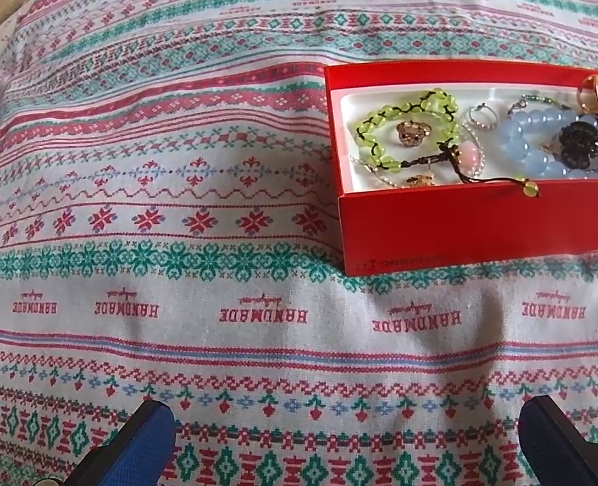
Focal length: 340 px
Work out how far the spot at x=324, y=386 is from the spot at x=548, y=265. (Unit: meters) 0.123 m
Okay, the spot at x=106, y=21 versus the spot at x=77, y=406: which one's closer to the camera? The spot at x=77, y=406
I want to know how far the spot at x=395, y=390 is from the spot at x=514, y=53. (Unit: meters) 0.259 m
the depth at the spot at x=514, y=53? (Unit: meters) 0.250 m
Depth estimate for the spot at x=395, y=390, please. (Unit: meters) 0.156 m
